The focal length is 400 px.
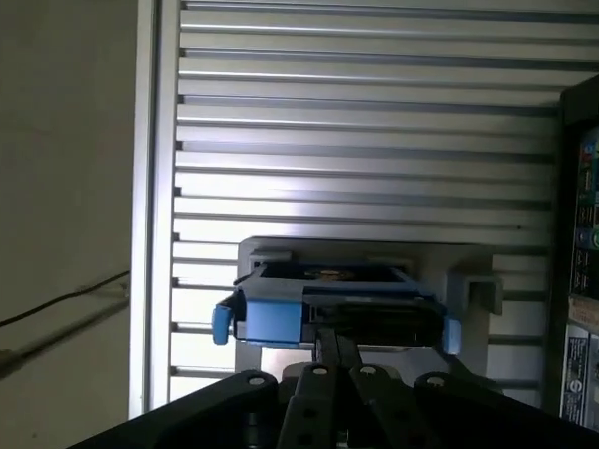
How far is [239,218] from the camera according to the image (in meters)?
0.339

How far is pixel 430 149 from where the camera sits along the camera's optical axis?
1.087 feet

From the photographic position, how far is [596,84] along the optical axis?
0.889 feet

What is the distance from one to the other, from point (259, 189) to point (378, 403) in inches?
10.17

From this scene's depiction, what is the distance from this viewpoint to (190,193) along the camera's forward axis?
0.342 m

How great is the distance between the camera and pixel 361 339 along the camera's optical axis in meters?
0.185

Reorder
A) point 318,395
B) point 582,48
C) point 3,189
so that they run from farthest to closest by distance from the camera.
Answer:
point 3,189, point 582,48, point 318,395

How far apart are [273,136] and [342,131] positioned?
59 mm

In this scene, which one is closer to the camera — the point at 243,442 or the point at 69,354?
the point at 243,442

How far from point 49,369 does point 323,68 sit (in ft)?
4.260

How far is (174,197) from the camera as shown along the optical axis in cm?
34.2

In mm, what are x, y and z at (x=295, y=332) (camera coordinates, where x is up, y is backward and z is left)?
(-50, -184, 2)

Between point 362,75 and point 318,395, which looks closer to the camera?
point 318,395

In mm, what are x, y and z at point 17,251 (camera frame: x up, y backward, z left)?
(-82, -1175, 841)

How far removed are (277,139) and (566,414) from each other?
32.6cm

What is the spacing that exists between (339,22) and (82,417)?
53.27 inches

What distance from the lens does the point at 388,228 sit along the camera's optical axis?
0.334 metres

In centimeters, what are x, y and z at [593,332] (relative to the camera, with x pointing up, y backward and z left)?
(-8.1, -28.8, -21.9)

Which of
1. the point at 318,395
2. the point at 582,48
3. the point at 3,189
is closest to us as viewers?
the point at 318,395

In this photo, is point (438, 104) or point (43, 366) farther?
point (43, 366)

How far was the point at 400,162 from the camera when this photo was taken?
33.3cm

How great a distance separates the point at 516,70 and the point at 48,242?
1.267 m

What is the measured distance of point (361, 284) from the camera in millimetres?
227
